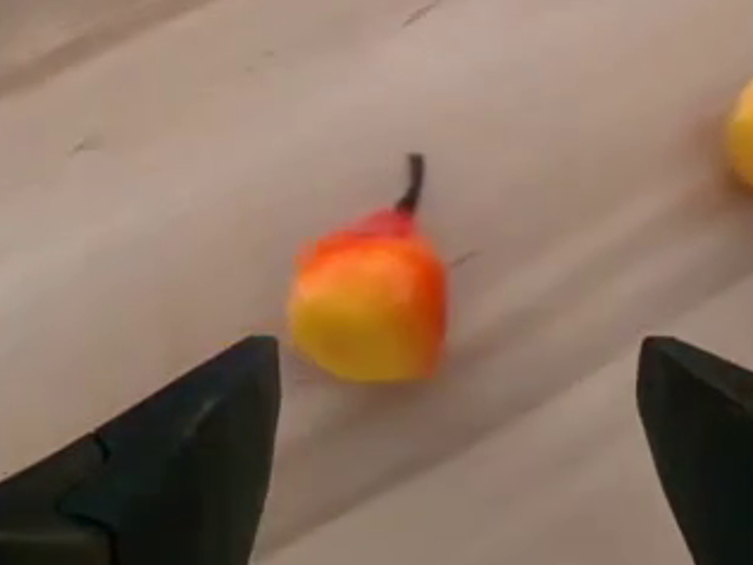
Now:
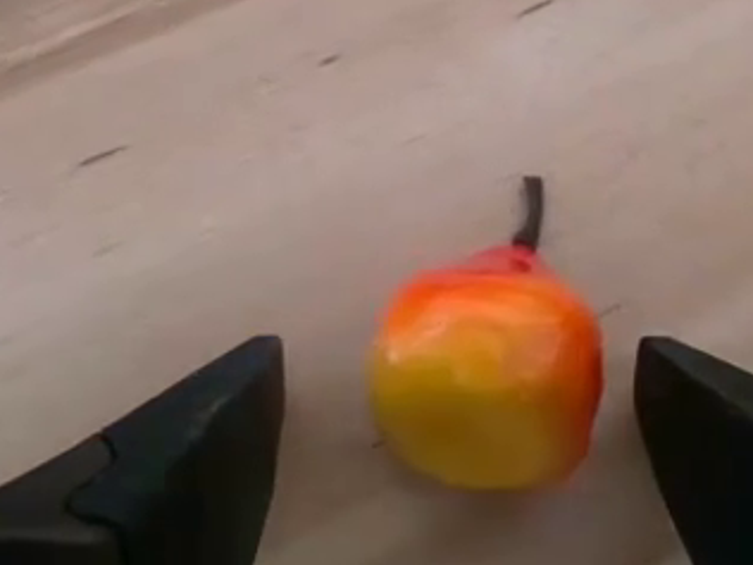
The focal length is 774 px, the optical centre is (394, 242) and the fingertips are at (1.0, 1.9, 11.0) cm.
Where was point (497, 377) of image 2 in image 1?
[376, 309]
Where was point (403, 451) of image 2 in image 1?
[319, 357]
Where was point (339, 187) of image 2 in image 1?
[274, 163]
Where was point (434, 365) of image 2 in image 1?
[334, 302]
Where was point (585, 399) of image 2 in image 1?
[434, 322]
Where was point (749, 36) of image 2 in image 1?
[590, 33]
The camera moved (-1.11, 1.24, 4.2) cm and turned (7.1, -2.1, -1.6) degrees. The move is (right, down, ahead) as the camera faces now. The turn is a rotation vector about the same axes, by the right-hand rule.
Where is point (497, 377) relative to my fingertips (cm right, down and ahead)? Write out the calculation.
In image 1: (376, 309)
Lens distortion: small
With the camera's turn undone = (376, 309) rotated by (-7.1, 2.1, 1.6) degrees = (401, 407)
Parallax in x = 401 - 497 = -96 px
Pixels from centre = 401 - 394 = 7 px
Depth = (focal length * move right - pixels from centre * move ahead) / parallax = (774 * (-1.11) - 7 * 4.2) / (-96) = (-859.14 - 29.4) / (-96) = -888.54 / (-96) = 9.3 cm
Right of the camera = (x - centre x) * depth / focal length = (497 - 394) * 9.3 / 774 = 1.2 cm
Down from the camera = (y - centre y) * depth / focal length = (377 - 242) * 9.3 / 774 = 1.6 cm
From the fingertips = (right, down, depth) - fingertips = (1.2, 1.6, 9.3) - (1.0, 1.9, 11.0) = (0.2, -0.3, -1.7) cm
Is that point where the fingertips would close? yes
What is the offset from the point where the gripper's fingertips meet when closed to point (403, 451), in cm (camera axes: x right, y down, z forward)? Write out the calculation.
In image 1: (319, 357)
Lens distortion: small
With the camera's turn undone = (319, 357) rotated by (-7.1, 2.1, 1.6) degrees = (341, 455)
Parallax in x = 341 - 403 = -62 px
Pixels from centre = 341 - 394 = -53 px
Depth = (focal length * move right - pixels from centre * move ahead) / parallax = (774 * (-1.11) - (-53) * 4.2) / (-62) = (-859.14 - (-222.6)) / (-62) = -636.54 / (-62) = 10.3 cm
Right of the camera = (x - centre x) * depth / focal length = (403 - 394) * 10.3 / 774 = 0.1 cm
Down from the camera = (y - centre y) * depth / focal length = (451 - 242) * 10.3 / 774 = 2.8 cm
From the fingertips = (right, down, depth) - fingertips = (0.1, 2.8, 10.3) - (1.0, 1.9, 11.0) = (-0.9, 0.9, -0.7) cm
Is that point where the fingertips would close? yes
